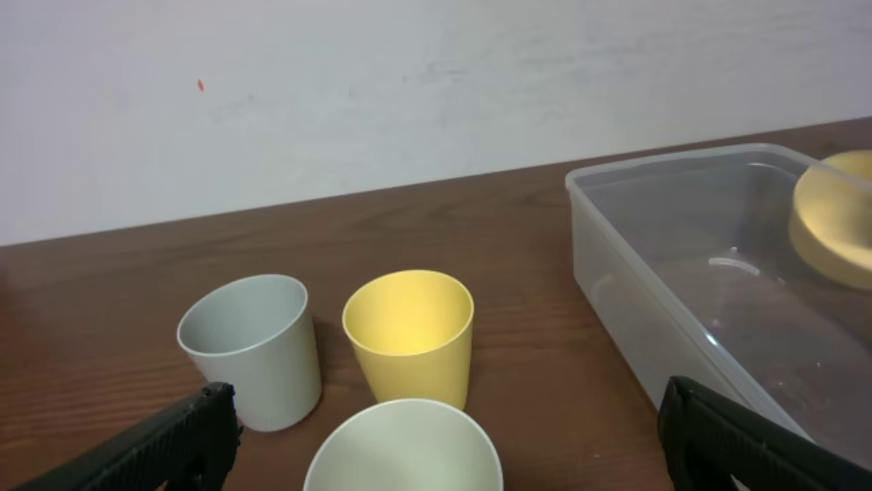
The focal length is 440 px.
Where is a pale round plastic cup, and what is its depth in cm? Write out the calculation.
Position in the image: (247, 333)
Opposite edges: (220, 287), (313, 407)
Span in the image = sqrt((313 - 220)^2 + (407 - 287)^2) = 152 px
Real span: about 10.1 cm
Distance from the camera = focal length * real span / span in the image = 440 * 10.1 / 152 = 29.2 cm
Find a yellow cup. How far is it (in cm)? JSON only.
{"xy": [406, 315], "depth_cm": 30.0}
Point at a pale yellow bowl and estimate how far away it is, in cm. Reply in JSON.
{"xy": [831, 217], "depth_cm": 30.5}
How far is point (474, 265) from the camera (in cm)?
43.2
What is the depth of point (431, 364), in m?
0.239
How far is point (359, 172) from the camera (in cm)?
57.8
